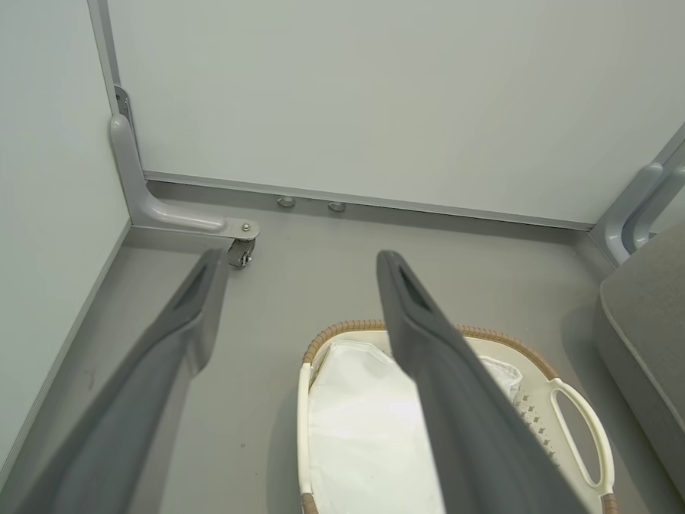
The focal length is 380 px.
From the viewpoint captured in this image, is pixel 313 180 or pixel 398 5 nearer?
pixel 398 5

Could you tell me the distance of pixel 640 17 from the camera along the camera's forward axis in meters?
0.539

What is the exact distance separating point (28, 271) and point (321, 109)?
45.5 centimetres

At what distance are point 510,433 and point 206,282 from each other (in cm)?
6.8

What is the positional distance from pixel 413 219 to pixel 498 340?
407 mm

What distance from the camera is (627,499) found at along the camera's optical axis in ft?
1.699

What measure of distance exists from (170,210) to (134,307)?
16.0 centimetres

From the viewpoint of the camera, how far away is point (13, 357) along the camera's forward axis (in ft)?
1.004

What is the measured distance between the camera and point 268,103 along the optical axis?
569 millimetres

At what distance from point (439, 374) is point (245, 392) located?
18.71 inches

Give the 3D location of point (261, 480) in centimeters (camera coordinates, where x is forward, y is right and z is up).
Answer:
(43.3, -9.4, -26.2)

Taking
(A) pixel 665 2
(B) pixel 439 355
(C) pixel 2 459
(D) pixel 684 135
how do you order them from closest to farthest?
(B) pixel 439 355 < (C) pixel 2 459 < (A) pixel 665 2 < (D) pixel 684 135

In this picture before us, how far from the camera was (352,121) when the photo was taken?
609 millimetres

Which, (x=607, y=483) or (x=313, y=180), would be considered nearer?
(x=607, y=483)

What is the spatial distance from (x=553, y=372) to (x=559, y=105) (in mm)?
427

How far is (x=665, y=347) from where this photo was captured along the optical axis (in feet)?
1.674

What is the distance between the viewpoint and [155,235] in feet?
2.072

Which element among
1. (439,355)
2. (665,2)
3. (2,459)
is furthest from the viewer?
(665,2)

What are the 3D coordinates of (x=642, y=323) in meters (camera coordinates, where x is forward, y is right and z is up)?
(0.542, 0.399, -0.088)

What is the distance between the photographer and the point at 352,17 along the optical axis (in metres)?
0.497

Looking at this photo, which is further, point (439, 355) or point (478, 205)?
point (478, 205)

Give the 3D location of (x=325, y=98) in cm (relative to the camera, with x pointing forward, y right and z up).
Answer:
(57.5, -2.6, 24.9)

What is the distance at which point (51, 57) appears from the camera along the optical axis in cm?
30.4
